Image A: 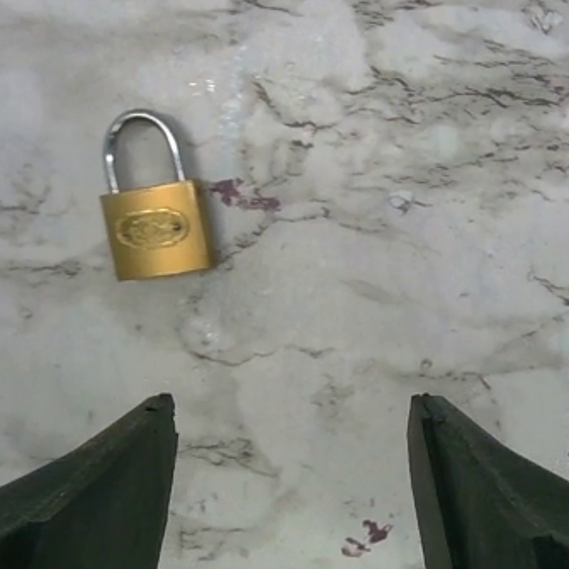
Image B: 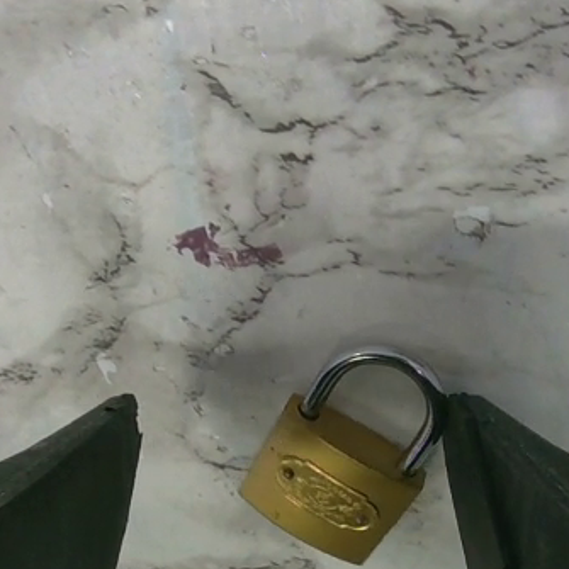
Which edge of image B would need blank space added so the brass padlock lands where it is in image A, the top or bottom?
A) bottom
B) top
A
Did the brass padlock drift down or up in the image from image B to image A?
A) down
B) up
B
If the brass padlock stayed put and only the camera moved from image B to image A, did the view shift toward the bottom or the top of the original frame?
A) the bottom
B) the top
A
